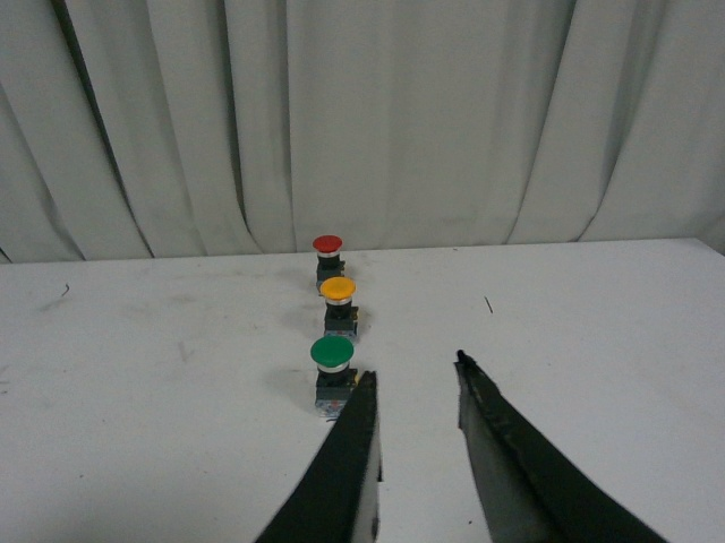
[request] Compare the green button near (x=331, y=375) with the yellow button near (x=338, y=301): which one is closer to the camera?
[reply] Of the yellow button near (x=338, y=301) and the green button near (x=331, y=375), the one nearer the lens is the green button.
[request] Compare point (x=215, y=137) with point (x=160, y=259): which one is closer to the camera?
[reply] Of point (x=160, y=259) and point (x=215, y=137), the one nearer the lens is point (x=215, y=137).
[request] Compare point (x=506, y=77) with point (x=27, y=438): which one is closer to the camera?
[reply] Of point (x=27, y=438) and point (x=506, y=77), the one nearer the lens is point (x=27, y=438).
[request] Compare point (x=95, y=33) with point (x=438, y=416): which one is closer to the camera?
[reply] Of point (x=438, y=416) and point (x=95, y=33), the one nearer the lens is point (x=438, y=416).
[request] Determine whether point (x=632, y=274) is located at a distance greater than 46 cm from the camera.
[reply] yep
